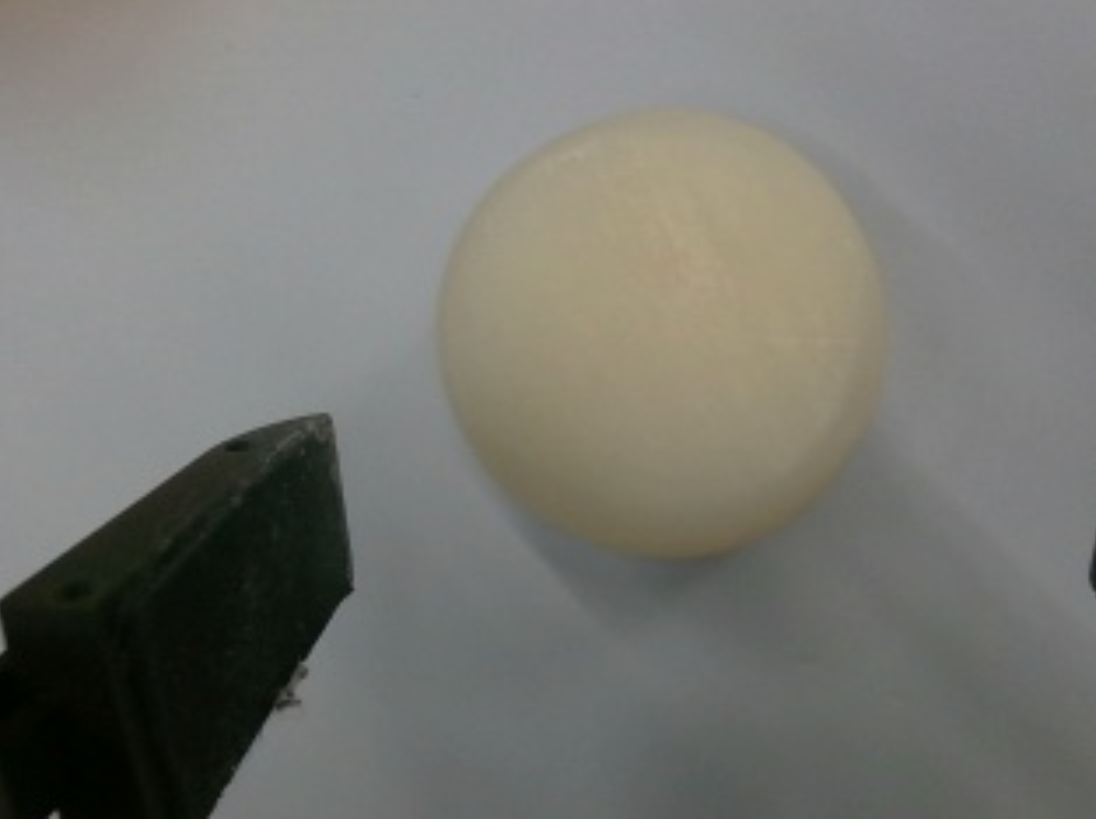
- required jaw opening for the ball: 6 cm
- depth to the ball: 10 cm
